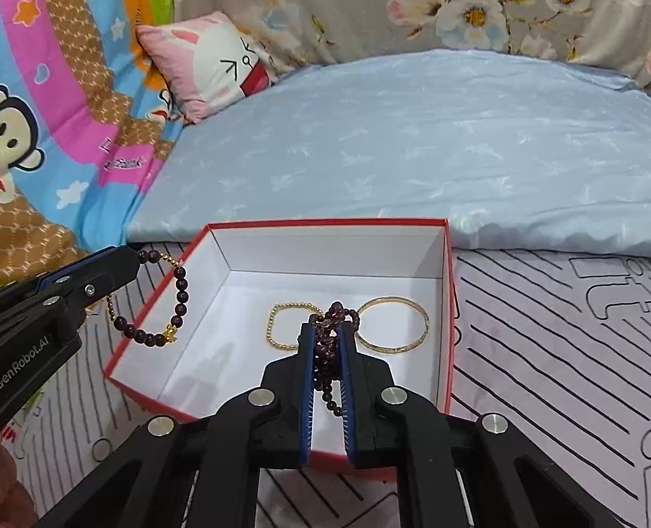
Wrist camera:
Operator: From the camera's point of view, which is nearer: the point at column 118, row 120 or the point at column 156, row 308?
Robot: The point at column 156, row 308 is nearer.
Operator: Estimate the distance between the camera and the point at column 106, row 146. A rough figure will do.
Robot: 487mm or so.
Operator: Is the point at column 94, row 82 more than 900mm from where the picture was taken?
Robot: No
Operator: Is the point at column 513, row 294 farther from the camera than the point at column 109, row 24?
Robot: No
Operator: Find the depth of the point at column 370, row 106. A rough figure will do.
Robot: Looks like 566mm.
